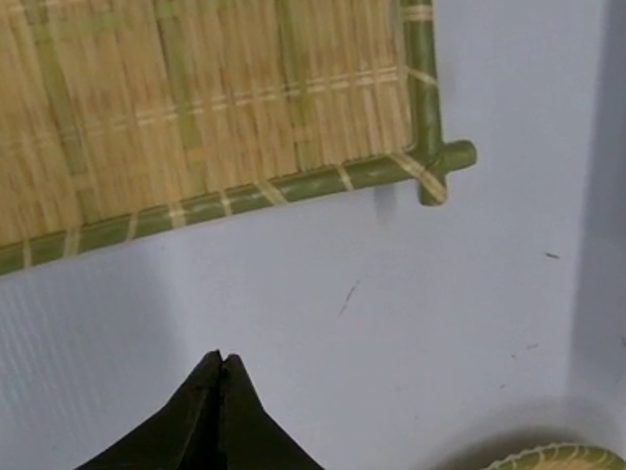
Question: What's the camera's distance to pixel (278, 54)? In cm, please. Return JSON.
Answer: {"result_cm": 19.3}

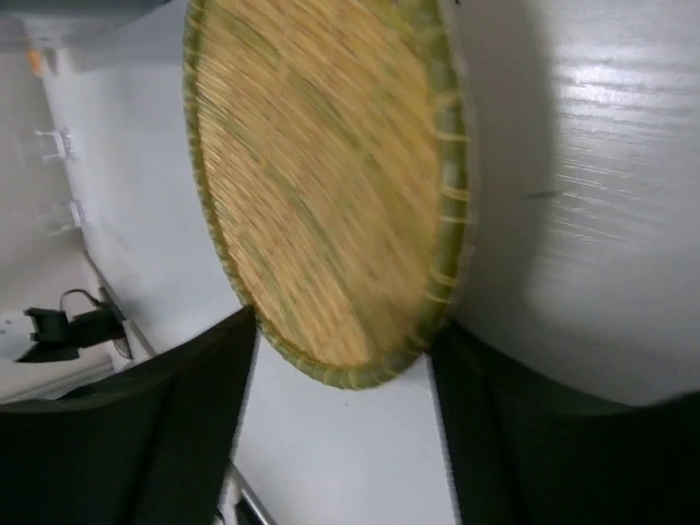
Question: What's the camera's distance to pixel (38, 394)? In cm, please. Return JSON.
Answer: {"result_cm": 92.4}

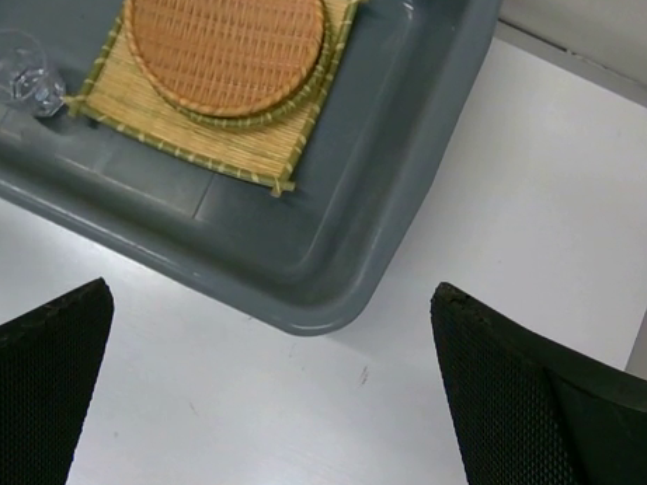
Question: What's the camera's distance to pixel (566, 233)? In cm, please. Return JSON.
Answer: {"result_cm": 55.5}

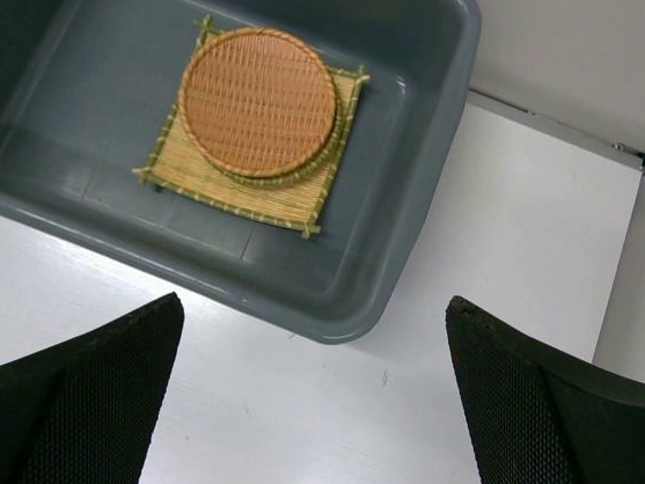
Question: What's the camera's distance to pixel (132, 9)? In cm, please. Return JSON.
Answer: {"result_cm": 57.6}

